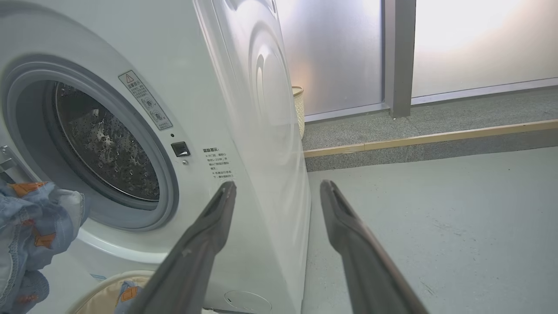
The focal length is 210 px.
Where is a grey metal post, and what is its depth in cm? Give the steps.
Location: (399, 46)
Edge pixels: (384, 58), (413, 58)
Size in pixels = 413 - 384 = 29 px
True size ≈ 12.3 cm
Distance = focal length * true size / size in pixels = 210 * 12.3 / 29 = 89.1 cm
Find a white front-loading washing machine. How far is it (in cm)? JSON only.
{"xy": [148, 112], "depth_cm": 28.5}
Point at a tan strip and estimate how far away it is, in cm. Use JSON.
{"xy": [504, 130], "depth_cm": 79.1}
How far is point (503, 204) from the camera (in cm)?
63.3
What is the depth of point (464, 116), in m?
0.917
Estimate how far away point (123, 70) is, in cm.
26.0
